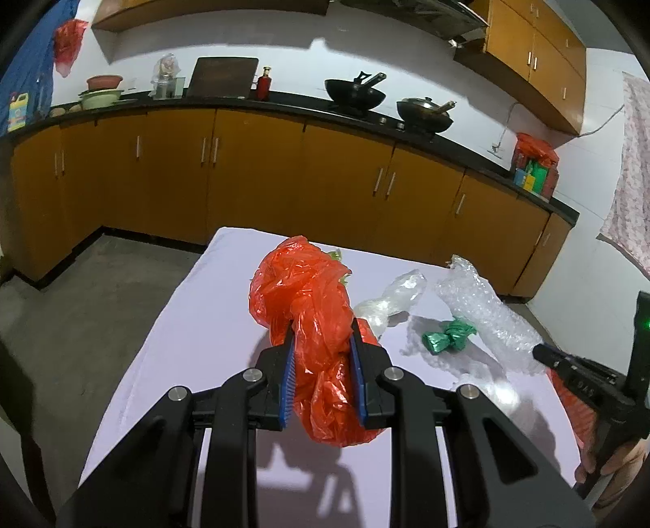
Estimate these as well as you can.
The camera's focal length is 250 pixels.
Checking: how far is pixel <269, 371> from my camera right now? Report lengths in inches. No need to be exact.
3 in.

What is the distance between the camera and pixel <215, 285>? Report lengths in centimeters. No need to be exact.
31 cm.

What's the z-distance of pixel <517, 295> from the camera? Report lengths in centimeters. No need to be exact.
141 cm.

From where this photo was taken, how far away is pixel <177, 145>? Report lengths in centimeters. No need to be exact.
88 cm.

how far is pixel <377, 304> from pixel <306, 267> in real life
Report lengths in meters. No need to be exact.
0.19 m.

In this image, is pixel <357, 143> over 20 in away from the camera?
Yes.

